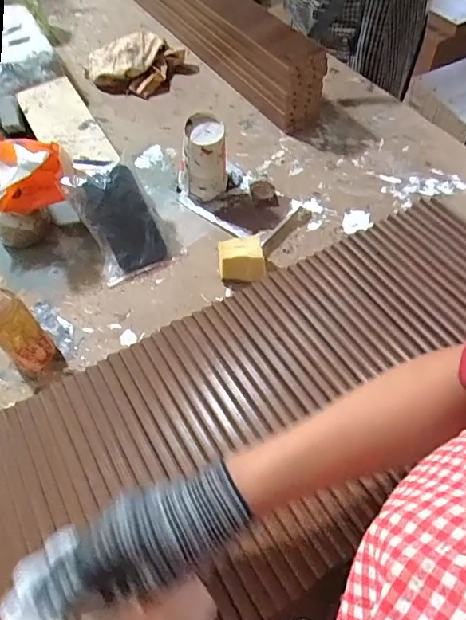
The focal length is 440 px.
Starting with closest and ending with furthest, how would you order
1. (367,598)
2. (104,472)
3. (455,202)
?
(367,598), (104,472), (455,202)

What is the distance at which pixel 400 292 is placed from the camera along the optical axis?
537 mm

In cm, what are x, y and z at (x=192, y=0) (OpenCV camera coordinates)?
(-8.4, -64.7, 92.6)

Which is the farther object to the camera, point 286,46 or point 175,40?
point 175,40

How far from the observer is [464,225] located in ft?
1.939

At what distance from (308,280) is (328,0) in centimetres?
71.1

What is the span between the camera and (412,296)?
1.753 feet

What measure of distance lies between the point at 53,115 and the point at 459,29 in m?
2.009

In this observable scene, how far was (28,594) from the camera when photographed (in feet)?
1.039

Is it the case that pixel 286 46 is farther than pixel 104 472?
Yes

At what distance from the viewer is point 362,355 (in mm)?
488

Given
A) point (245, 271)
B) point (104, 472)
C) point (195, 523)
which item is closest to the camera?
point (195, 523)

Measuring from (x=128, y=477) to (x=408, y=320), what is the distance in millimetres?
349

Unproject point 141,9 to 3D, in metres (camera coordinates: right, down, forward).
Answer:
(-0.247, -0.814, 1.199)

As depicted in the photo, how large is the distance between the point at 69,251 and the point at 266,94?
1.556 ft

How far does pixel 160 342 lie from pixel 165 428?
105 millimetres

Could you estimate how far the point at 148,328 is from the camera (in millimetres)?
654

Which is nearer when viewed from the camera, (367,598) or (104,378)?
(367,598)

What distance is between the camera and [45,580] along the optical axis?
12.21 inches

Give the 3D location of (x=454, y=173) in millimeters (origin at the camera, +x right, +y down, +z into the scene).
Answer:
(389, -241, 780)

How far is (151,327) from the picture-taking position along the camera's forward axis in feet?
2.148

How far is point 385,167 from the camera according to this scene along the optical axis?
0.815m

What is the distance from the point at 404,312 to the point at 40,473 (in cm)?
42.8
